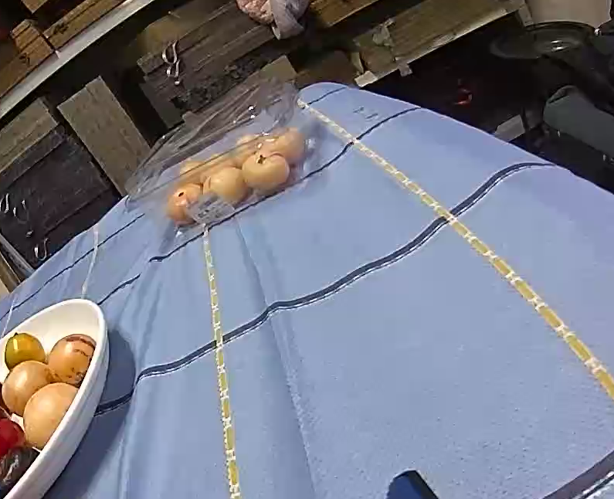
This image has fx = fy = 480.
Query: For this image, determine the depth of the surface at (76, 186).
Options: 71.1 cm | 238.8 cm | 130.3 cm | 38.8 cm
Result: 130.3 cm
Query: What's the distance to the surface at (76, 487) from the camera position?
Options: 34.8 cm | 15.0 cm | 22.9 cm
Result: 22.9 cm
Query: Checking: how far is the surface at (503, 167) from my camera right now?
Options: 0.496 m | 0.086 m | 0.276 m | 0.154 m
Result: 0.276 m
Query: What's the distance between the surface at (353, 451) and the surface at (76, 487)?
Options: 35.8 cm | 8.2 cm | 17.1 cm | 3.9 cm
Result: 17.1 cm
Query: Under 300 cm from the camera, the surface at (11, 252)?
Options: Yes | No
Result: Yes
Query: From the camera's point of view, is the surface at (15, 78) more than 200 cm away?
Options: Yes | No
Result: No
